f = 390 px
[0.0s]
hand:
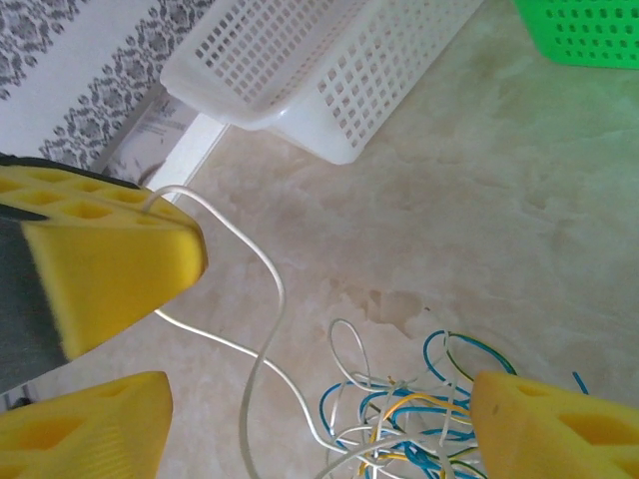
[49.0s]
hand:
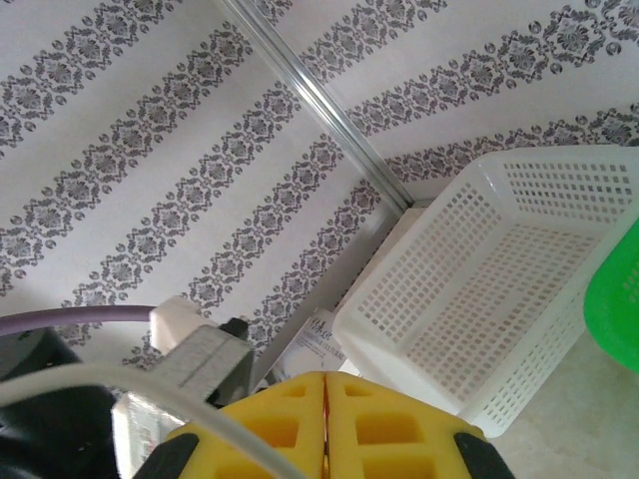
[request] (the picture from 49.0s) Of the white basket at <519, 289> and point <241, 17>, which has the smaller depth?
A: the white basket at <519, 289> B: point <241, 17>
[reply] A
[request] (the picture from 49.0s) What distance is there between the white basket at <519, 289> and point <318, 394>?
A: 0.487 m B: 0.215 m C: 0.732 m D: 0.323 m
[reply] A
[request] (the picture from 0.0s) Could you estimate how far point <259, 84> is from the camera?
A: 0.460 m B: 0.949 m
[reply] A
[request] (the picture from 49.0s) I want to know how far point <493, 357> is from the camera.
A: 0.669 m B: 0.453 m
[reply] B
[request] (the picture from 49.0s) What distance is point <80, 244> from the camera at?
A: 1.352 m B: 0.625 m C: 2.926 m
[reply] B
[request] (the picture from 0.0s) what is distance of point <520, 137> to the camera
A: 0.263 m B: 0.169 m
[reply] A
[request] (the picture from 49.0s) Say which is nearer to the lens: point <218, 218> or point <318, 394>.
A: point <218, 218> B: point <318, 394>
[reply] B
